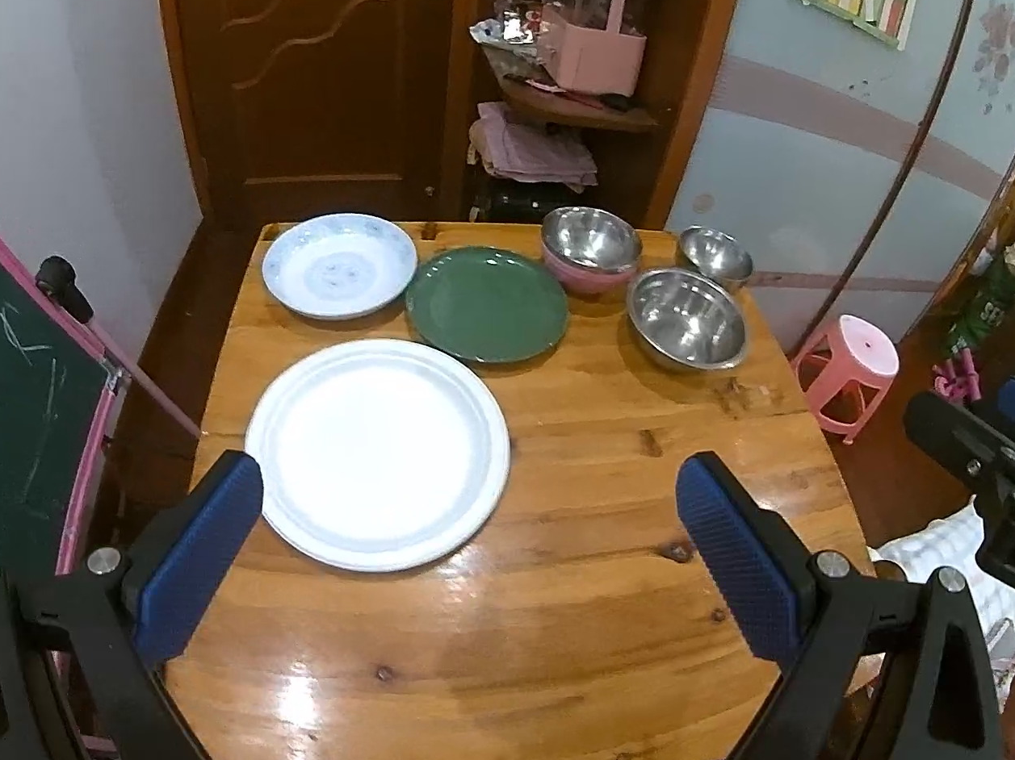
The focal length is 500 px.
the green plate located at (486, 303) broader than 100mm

yes

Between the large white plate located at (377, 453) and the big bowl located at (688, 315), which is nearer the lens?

The large white plate, I think.

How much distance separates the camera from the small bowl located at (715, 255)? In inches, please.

23.9in from the camera.

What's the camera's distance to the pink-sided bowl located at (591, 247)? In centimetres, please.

It's roughly 59.4cm from the lens.

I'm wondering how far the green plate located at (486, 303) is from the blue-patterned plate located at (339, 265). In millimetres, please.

183mm or so.

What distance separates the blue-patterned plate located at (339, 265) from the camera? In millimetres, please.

About 584mm.

